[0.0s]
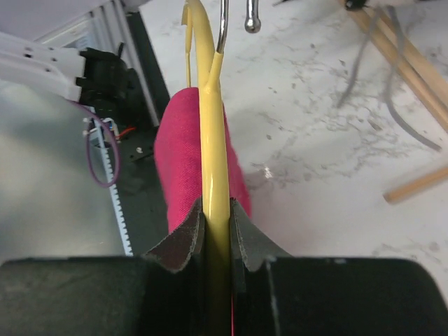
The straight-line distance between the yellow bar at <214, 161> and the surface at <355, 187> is 0.37 metres.
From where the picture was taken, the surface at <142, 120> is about 0.52 metres away.
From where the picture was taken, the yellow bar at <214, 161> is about 0.12 metres away.
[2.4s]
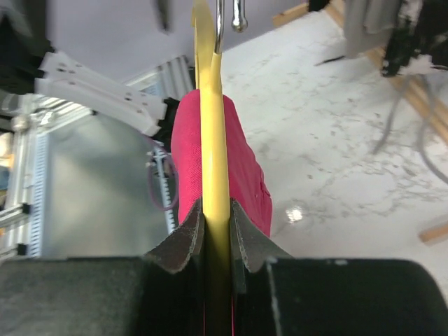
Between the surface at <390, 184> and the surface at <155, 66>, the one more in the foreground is the surface at <390, 184>.
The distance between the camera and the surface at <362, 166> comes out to 0.51 metres.
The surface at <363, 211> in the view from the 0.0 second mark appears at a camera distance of 0.41 metres.
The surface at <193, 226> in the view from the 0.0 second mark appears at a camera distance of 0.10 metres.
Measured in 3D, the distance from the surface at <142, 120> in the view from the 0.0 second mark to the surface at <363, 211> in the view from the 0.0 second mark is 0.41 metres.
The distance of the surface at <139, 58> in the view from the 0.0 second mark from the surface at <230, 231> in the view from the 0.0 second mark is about 0.58 metres.
